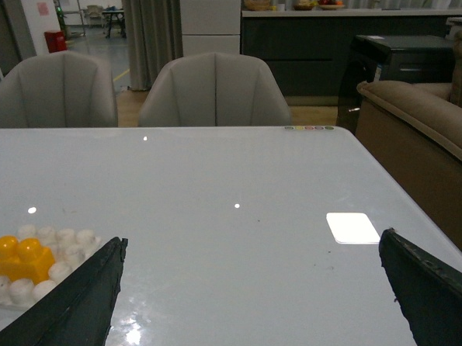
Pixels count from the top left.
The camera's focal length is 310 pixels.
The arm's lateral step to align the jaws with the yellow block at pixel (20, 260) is 24.7 cm to the left.
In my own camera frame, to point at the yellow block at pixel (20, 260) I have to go down.
